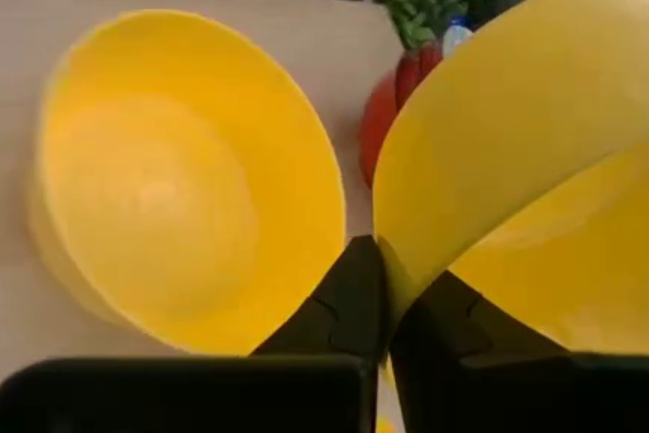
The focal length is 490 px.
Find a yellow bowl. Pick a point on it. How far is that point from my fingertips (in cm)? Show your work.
Where the fingertips would meet: pixel (383, 261), depth ≈ 11.0 cm
Yellow bowl: pixel (190, 200), depth ≈ 20.0 cm
Ahead = object depth - fingertip depth = 20.0 - 11.0 = 9.0 cm
Right of the fingertips ≈ -7.1 cm
Down from the fingertips ≈ -0.9 cm
Distance = √(ahead² + right² + down²) = √(9.0² + (-7.1)² + (-0.9)²) = 11.5 cm
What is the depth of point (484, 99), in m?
0.08
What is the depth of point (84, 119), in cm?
17.6
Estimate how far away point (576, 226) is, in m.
0.14
